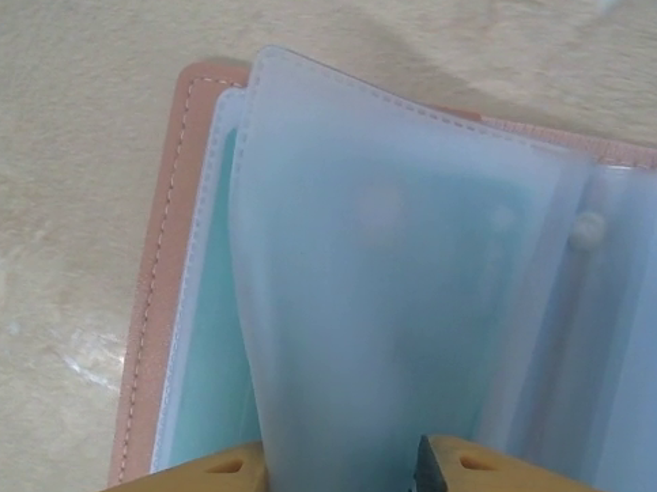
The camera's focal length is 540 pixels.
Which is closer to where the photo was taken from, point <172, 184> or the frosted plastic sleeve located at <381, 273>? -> the frosted plastic sleeve located at <381, 273>
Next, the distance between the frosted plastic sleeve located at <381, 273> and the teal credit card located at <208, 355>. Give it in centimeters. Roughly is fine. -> approx. 4 cm
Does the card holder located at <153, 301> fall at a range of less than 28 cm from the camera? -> yes
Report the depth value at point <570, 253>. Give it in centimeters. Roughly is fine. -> approx. 10 cm
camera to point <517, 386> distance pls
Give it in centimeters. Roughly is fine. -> approx. 10 cm
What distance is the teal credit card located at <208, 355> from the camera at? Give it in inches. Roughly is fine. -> approx. 4 in
